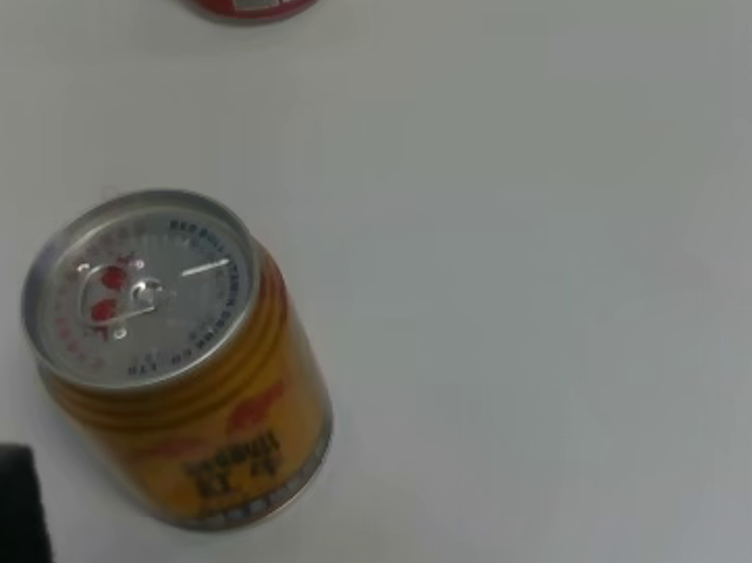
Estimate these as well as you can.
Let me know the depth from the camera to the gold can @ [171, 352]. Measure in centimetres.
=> 29.8cm
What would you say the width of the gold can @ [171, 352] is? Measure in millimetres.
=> 61mm
